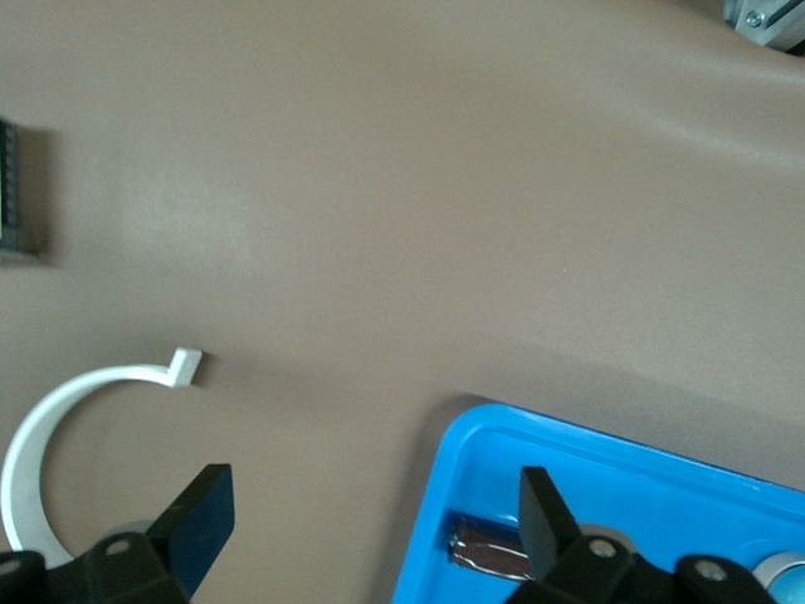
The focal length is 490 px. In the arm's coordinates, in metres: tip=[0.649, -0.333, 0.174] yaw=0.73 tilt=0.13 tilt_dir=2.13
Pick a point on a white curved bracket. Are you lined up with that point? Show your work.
White curved bracket: pixel (29, 531)
Going straight down, the gripper lands at: (387, 406)
Error right in the picture: about -0.240 m
Error up in the picture: about -0.076 m
Picture right, in the arm's axes = (cos(yaw), sin(yaw)) = (cos(0.73), sin(0.73)) = (0.745, 0.667)
Picture up, in the arm's axes = (-sin(yaw), cos(yaw)) = (-0.667, 0.745)
Move = error right * picture right + error up * picture up = -0.240 * (0.745, 0.667) + (-0.076) * (-0.667, 0.745) = (-0.128, -0.217) m
Target = tip + move = (0.649, -0.333) + (-0.128, -0.217) = (0.521, -0.550) m
Distance to move = sqrt((-0.128)^2 + (-0.217)^2) = 0.252 m
Lined up (within 0.02 m)? 0.252 >= 0.02, so no
